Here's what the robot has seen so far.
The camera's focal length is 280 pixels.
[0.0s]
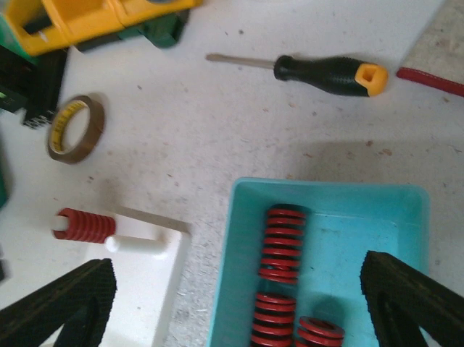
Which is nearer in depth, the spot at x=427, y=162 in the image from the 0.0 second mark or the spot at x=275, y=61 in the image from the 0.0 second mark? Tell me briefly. Closer: the spot at x=427, y=162 in the image from the 0.0 second mark
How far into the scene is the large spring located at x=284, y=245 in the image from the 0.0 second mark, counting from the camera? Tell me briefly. Its depth is about 20.4 centimetres.
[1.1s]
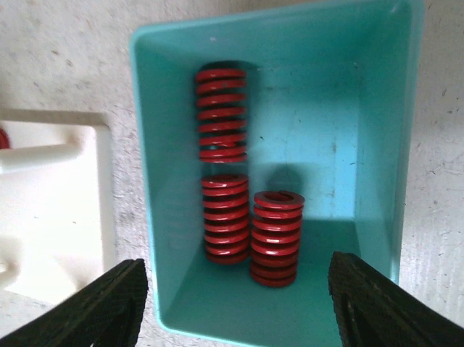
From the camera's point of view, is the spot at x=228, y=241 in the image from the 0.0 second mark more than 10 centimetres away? yep
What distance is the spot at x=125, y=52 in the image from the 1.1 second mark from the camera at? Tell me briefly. Approximately 19.7 centimetres.
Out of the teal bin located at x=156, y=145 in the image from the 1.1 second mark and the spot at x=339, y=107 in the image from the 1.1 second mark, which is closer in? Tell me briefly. The teal bin located at x=156, y=145 in the image from the 1.1 second mark, it seems.
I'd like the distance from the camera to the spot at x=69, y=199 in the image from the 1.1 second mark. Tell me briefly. The depth is 21.8 centimetres.
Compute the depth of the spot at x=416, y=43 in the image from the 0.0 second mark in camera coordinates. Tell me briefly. It's 22.2 centimetres away.
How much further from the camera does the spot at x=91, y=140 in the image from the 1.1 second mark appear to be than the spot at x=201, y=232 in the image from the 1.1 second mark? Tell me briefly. Around 2.8 centimetres deeper.
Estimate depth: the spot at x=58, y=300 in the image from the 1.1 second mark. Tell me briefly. Somewhere near 23.9 centimetres.
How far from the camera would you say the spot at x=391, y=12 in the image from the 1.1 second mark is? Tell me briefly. Roughly 9.9 centimetres.
